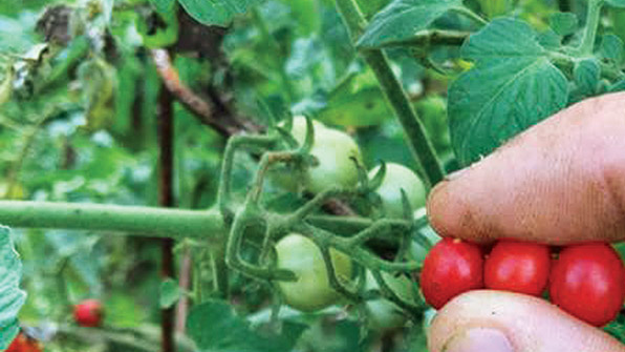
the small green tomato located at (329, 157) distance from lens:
34.3 cm.
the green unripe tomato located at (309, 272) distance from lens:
33.0 cm.
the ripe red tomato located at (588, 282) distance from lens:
28.7 cm.
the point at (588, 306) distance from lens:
28.6 cm.
